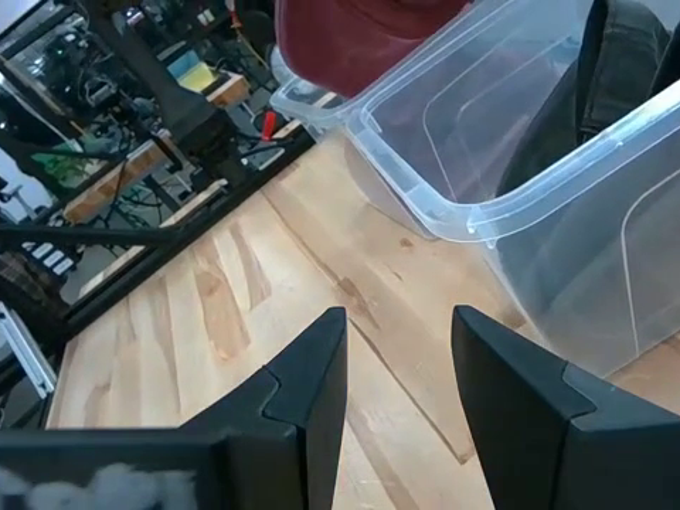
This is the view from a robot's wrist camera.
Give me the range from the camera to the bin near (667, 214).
It's 19.0 centimetres away.

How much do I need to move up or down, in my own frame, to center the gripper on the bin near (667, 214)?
Looks like 0.4 centimetres up.

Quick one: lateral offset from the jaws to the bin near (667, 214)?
11.5 centimetres to the right to line up with the bin near (667, 214).

